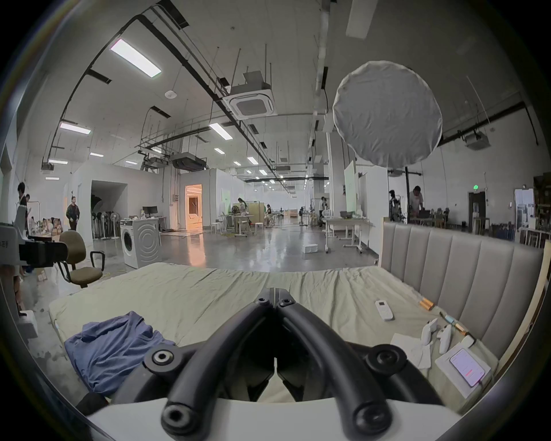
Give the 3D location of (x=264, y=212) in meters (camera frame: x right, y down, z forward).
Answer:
(-0.516, -0.365, 7.640)

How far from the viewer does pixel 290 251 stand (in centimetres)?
369.6

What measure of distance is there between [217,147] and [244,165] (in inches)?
70.22

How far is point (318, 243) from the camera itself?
427.7 cm

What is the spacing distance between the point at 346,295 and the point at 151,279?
1.248 metres

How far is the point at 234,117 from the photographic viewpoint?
4327 mm

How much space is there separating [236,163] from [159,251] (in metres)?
6.779

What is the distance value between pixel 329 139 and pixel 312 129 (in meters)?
1.170

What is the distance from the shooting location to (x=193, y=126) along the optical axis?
235.14 inches

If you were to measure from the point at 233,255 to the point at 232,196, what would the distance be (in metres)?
5.200

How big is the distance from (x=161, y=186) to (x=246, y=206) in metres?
4.482

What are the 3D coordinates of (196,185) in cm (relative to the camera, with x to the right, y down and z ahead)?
(-391.7, -175.2, 729.9)

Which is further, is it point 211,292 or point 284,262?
point 284,262

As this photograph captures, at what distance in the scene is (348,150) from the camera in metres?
5.656

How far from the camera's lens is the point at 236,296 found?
0.783 metres

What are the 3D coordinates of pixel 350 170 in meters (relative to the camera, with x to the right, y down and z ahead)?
(2.019, -1.369, 3.990)

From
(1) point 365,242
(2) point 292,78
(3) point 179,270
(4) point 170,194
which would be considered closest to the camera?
(3) point 179,270

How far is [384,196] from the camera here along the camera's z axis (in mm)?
2426

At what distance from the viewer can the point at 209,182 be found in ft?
23.878

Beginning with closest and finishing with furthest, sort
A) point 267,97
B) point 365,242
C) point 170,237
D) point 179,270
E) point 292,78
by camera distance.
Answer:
point 179,270 → point 267,97 → point 365,242 → point 292,78 → point 170,237

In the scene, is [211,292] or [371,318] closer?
[371,318]

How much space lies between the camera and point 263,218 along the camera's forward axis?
7424 millimetres

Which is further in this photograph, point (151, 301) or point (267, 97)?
point (267, 97)
